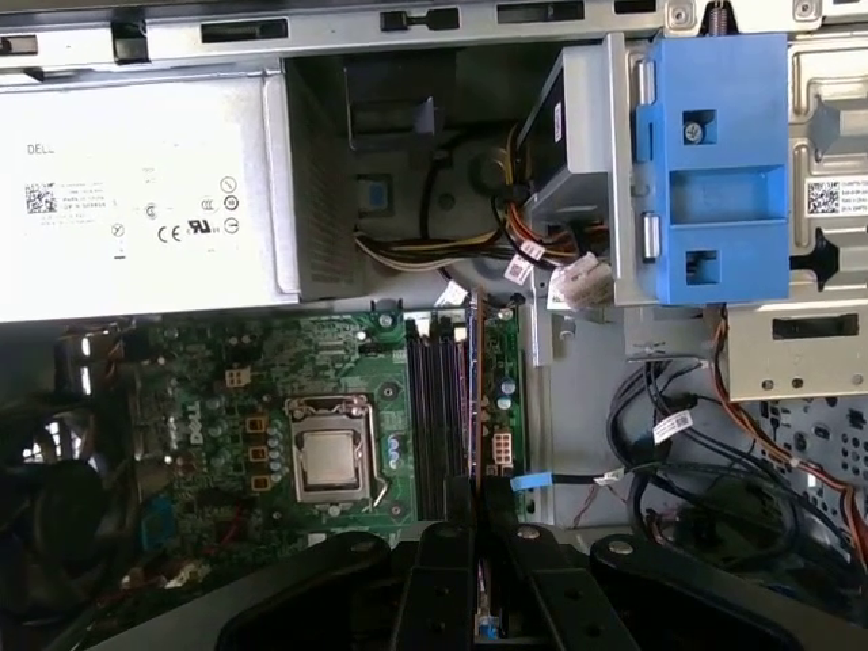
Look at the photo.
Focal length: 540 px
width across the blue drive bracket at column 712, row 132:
1.8 inches.
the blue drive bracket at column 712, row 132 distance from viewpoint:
6.5 inches.
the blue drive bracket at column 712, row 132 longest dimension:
3.2 inches.
